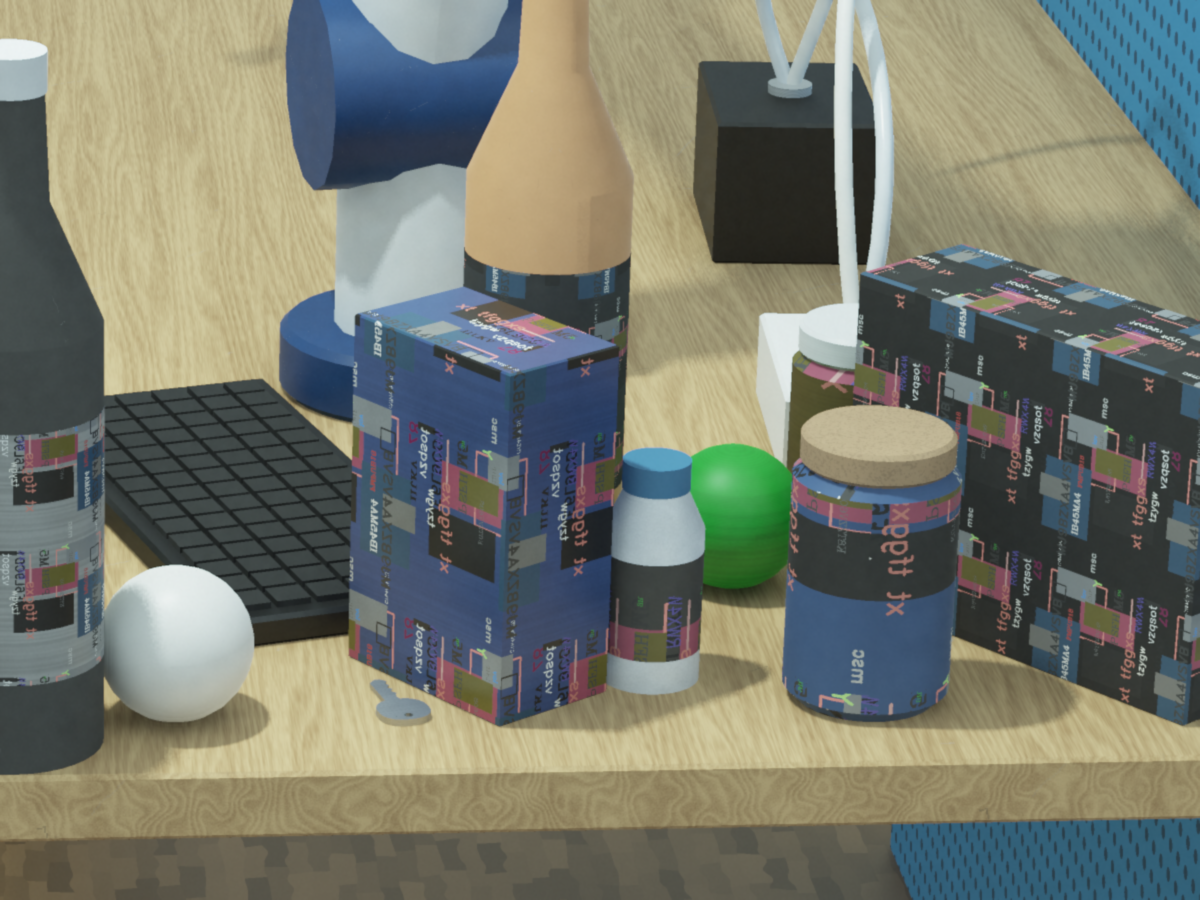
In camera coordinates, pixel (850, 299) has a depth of 2.5 m.
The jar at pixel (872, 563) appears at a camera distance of 2.1 m.
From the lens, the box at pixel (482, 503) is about 2.1 m away.
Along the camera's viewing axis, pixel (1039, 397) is 2.2 m out.
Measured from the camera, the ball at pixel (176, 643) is 2.1 m away.
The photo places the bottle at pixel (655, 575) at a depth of 2.2 m.
